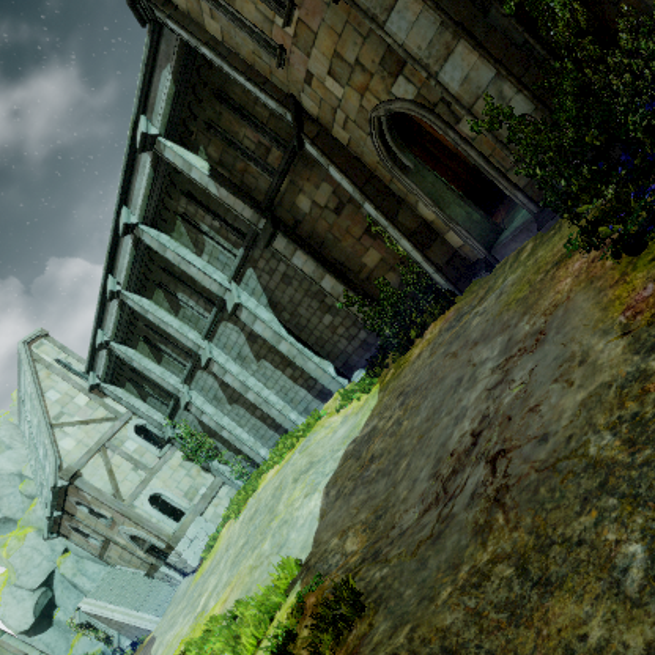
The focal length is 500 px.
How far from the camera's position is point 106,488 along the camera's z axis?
24.1 metres

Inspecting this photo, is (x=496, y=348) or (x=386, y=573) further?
(x=496, y=348)

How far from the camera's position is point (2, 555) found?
3442cm

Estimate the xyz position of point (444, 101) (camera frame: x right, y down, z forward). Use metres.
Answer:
(2.19, -4.10, 9.43)

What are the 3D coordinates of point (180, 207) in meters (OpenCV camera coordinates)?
(-4.79, -3.92, 17.78)

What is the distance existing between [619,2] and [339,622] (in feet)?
28.5

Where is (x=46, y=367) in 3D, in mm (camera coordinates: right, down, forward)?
(-13741, 2117, 26441)

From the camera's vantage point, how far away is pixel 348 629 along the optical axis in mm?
4677

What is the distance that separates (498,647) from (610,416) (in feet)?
6.34

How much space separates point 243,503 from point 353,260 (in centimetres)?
1137

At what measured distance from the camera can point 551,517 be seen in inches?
141

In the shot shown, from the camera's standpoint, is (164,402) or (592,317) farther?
(164,402)

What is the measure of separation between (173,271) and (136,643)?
1984 centimetres

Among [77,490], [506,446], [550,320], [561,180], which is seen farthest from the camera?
[77,490]

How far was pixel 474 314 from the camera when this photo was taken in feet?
32.8

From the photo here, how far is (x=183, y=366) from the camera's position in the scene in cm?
2336

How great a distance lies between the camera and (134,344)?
2373 centimetres

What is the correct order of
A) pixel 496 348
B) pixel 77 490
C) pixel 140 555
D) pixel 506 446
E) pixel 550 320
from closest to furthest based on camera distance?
pixel 506 446, pixel 550 320, pixel 496 348, pixel 77 490, pixel 140 555

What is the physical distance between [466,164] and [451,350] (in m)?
9.02

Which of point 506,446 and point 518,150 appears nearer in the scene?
point 506,446

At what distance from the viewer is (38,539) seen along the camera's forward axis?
34.6 metres

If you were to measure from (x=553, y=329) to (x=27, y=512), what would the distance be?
132ft

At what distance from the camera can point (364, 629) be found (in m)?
4.49
